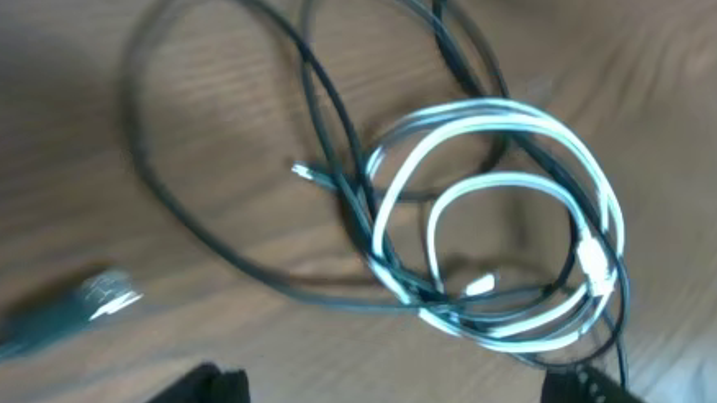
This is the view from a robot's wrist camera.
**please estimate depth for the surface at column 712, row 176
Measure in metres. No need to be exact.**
0.43 m.

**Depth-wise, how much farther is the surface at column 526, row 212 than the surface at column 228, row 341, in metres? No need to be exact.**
0.10 m.

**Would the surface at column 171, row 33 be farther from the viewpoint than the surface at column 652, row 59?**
No.

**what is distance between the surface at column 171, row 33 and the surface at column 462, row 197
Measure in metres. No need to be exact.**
0.17 m.

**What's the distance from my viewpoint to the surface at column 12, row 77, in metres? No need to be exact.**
0.21 m.

